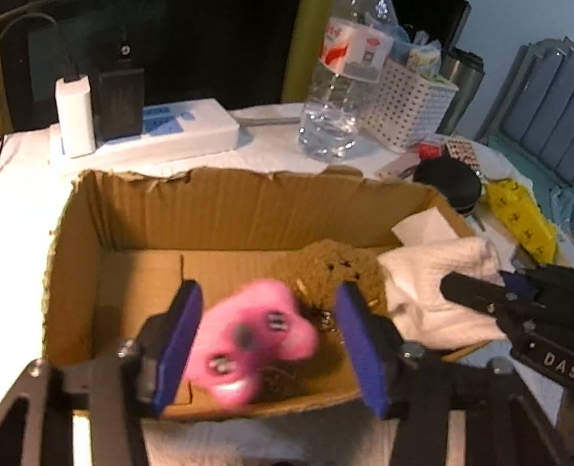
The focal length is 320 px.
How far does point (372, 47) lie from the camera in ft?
0.810

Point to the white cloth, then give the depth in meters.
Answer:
(434, 292), 0.184 meters

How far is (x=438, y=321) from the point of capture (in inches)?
6.91

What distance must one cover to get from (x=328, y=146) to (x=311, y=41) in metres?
0.654

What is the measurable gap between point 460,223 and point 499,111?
1984 millimetres

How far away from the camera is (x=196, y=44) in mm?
765

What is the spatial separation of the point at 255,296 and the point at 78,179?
118 mm

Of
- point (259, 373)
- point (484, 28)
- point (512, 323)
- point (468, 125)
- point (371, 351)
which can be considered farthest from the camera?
point (468, 125)

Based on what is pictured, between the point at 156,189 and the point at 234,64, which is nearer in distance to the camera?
the point at 156,189

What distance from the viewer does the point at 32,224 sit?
0.186m

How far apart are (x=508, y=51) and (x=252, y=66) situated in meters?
1.644

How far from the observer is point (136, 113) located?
0.234 metres

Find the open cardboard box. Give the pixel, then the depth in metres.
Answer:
[145,207], 0.177 metres

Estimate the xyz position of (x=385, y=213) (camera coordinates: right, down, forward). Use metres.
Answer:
(0.078, -0.014, 0.240)

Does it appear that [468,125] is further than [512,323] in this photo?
Yes

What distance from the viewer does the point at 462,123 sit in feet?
5.840

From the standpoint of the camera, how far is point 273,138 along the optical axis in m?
0.357

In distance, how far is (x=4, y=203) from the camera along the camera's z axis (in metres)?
0.186

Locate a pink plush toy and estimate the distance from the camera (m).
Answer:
[251, 341], 0.154 m

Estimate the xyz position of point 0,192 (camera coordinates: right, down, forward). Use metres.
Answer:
(-0.251, -0.030, 0.190)
